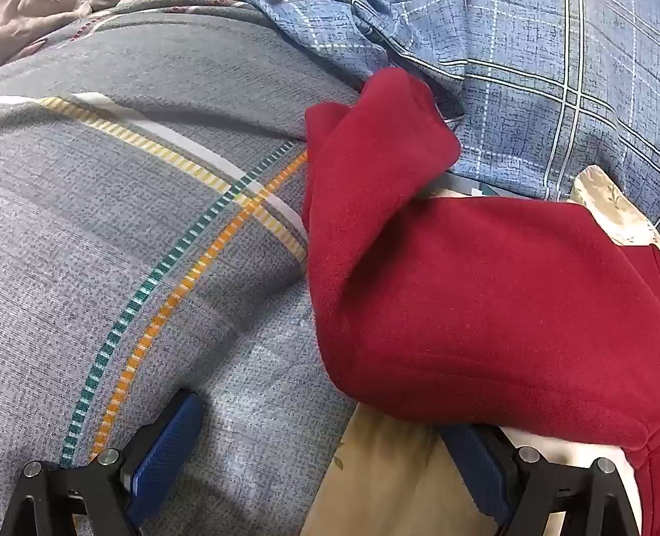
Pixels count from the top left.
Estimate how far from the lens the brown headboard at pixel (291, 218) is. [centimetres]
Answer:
I can't see the brown headboard here.
Are the camera and the grey plaid sheet at pixel (110, 263) more than 5cm apart? Write 1 for yes and 0 for no.
Answer:
1
